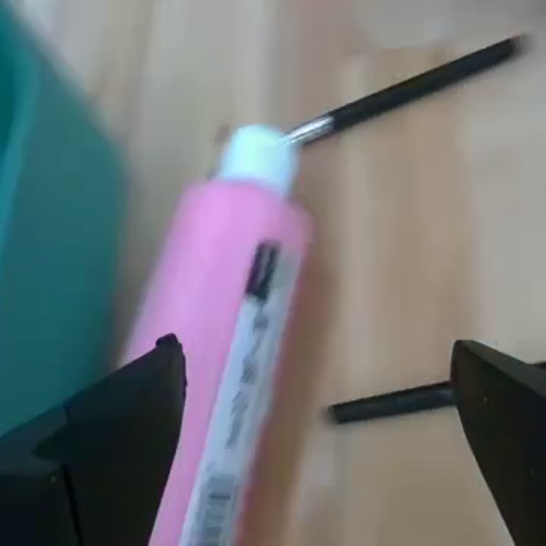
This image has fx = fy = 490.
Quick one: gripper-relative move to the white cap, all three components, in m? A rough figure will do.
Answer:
left: 0.02 m, up: 0.04 m and forward: 0.08 m
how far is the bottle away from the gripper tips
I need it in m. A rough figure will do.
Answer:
0.05 m
